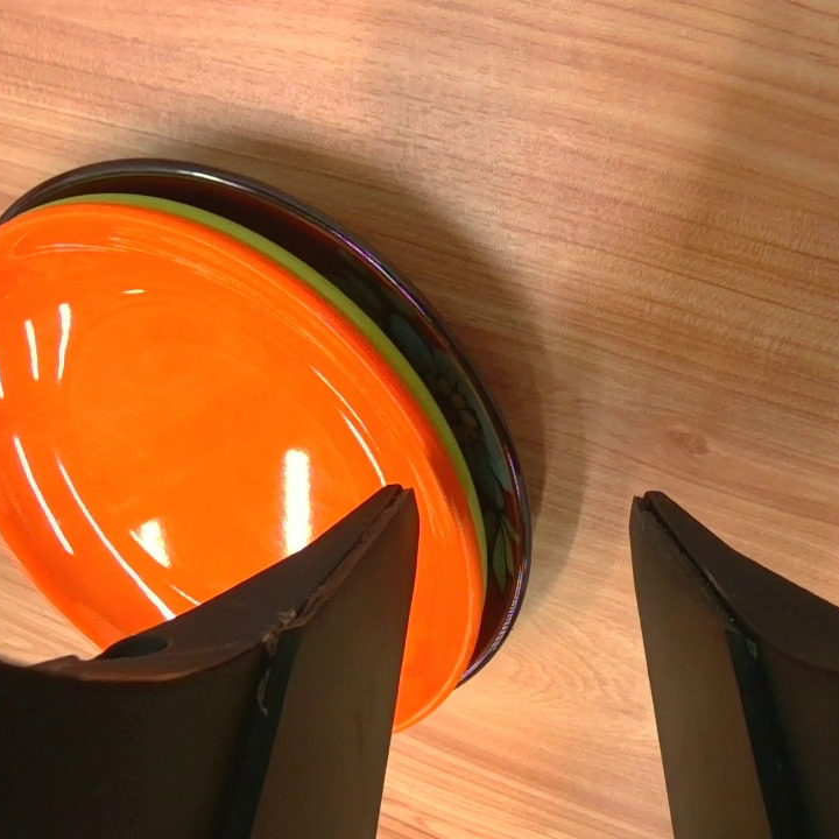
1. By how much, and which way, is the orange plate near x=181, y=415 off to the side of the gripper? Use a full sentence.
To be in line with the orange plate near x=181, y=415, the fingertips should slide 85mm left.
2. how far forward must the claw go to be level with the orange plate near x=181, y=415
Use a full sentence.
Along where the gripper points, the separation between its tips and the orange plate near x=181, y=415 is 38mm.
